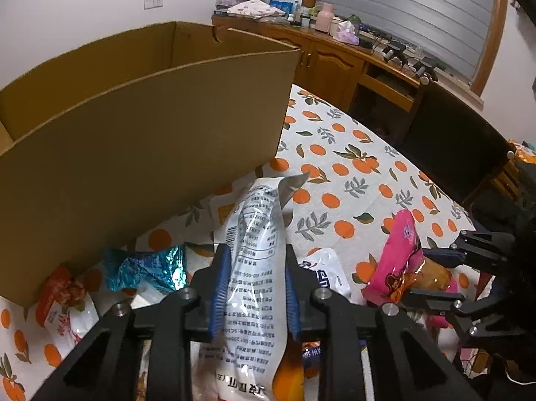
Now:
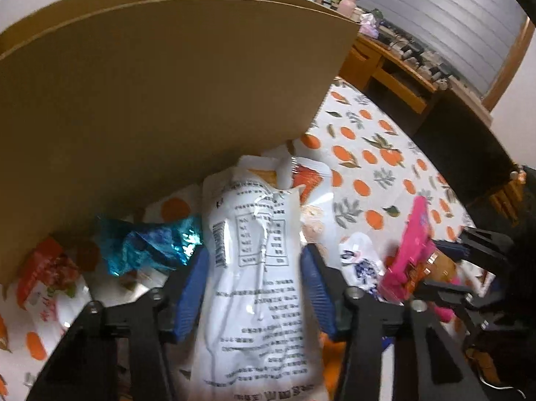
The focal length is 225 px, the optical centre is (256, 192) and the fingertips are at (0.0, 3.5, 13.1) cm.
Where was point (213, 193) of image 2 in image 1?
[191, 222]
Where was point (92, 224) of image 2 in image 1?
[97, 253]
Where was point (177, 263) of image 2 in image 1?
[165, 283]
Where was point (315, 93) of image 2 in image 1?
[269, 123]
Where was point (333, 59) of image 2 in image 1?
[278, 91]
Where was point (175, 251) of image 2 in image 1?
[163, 274]
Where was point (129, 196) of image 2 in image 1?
[122, 229]
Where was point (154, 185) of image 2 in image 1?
[140, 220]
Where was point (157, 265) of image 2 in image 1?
[152, 283]
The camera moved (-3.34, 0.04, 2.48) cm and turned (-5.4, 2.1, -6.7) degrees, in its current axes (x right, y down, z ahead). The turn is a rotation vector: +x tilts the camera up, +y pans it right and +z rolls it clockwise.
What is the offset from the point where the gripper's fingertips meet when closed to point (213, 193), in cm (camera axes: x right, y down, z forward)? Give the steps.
Same point in image 1: (191, 222)
Lens distortion: too large to triangulate
Depth ≈ 14.0 cm
Right of the camera = (x - centre x) · depth / focal length = (213 - 256) · 14.0 / 225 = -2.7 cm
Down from the camera = (y - centre y) · depth / focal length = (193 - 192) · 14.0 / 225 = 0.1 cm
From the fingertips = (right, down, depth) - fingertips = (-2.7, 0.1, 14.0) - (0.0, 3.5, 13.1) = (-2.7, -3.4, 0.9) cm
Would the fingertips close on that exact spot? no
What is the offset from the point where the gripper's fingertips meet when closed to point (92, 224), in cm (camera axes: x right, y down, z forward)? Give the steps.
Same point in image 1: (97, 253)
Lens distortion: too large to triangulate
Depth ≈ 11.3 cm
Right of the camera ≈ -10.3 cm
Down from the camera ≈ 2.0 cm
From the fingertips = (right, down, depth) - fingertips = (-10.3, 2.0, 11.3) - (0.0, 3.5, 13.1) = (-10.3, -1.5, -1.8) cm
Would the fingertips close on that exact spot? no
